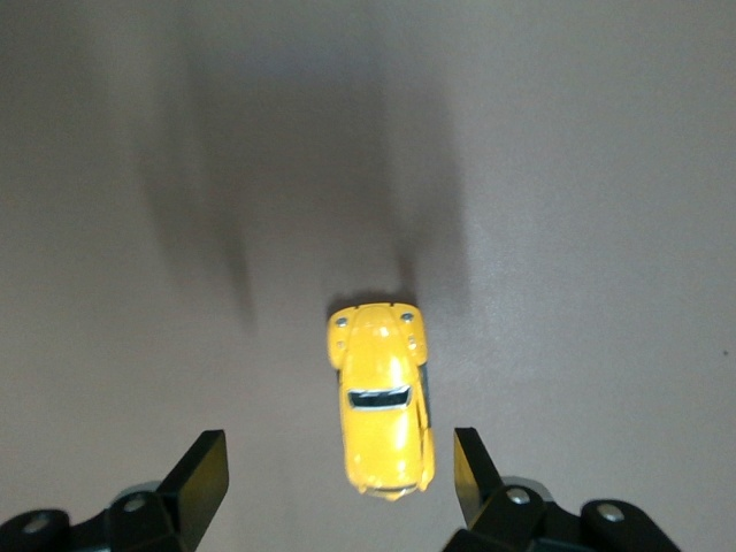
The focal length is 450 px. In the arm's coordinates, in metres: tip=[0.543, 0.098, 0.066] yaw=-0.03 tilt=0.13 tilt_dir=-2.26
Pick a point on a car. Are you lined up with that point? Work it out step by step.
Car: at (383, 397)
Going straight down, the gripper lands at: (349, 406)
Error right in the picture: about 0.014 m
Error up in the picture: about 0.005 m
Picture right, in the arm's axes = (cos(yaw), sin(yaw)) = (cos(-0.03), sin(-0.03)) = (1.000, -0.030)
Picture up, in the arm's axes = (-sin(yaw), cos(yaw)) = (0.030, 1.000)
Move = error right * picture right + error up * picture up = 0.014 * (1.000, -0.030) + 0.005 * (0.030, 1.000) = (0.014, 0.005) m
New position = tip + move = (0.543, 0.098) + (0.014, 0.005) = (0.557, 0.103) m
Length of the move = sqrt(0.014^2 + 0.005^2) = 0.015 m
Lined up (within 0.02 m)? 0.015 < 0.02, so yes
